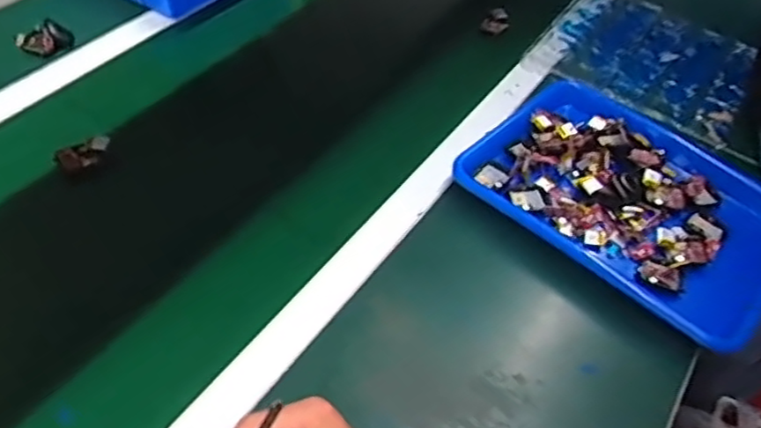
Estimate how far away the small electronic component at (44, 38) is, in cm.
82.8
